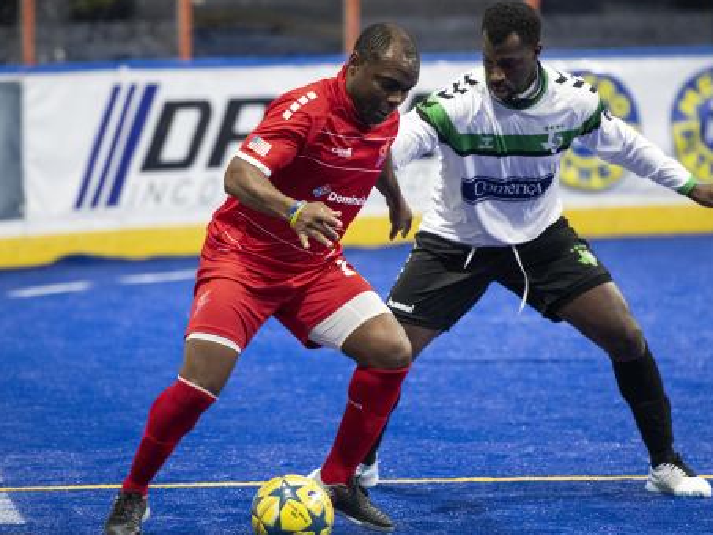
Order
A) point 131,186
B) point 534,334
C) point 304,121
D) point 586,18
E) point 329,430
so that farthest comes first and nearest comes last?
point 586,18
point 131,186
point 534,334
point 329,430
point 304,121

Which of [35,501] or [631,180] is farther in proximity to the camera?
[631,180]

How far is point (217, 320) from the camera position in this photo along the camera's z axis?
1356cm

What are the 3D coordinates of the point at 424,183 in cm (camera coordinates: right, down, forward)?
(56, -69, 3157)

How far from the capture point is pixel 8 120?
29545 mm

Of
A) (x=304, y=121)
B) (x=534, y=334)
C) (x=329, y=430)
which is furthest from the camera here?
(x=534, y=334)

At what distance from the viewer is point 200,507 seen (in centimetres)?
1480

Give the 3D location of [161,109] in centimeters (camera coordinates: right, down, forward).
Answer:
(-156, -126, 3068)

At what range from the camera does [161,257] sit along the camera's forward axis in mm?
31302

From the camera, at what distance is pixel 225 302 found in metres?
13.6

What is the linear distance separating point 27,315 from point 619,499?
1087 centimetres

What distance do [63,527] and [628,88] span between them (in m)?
19.3

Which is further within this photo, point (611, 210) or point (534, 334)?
point (611, 210)

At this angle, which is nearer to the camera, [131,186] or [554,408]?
[554,408]

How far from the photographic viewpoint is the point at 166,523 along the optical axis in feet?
46.8

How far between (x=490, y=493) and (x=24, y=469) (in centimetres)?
211

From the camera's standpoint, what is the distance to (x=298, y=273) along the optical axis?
14.0 metres

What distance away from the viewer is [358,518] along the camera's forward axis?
14.2 meters

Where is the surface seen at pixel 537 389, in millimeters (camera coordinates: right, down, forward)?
(953, 642, 20244)

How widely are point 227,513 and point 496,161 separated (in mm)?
1883

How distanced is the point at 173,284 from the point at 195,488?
13064mm

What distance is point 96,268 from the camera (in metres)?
30.2

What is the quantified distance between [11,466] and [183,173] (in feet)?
47.5
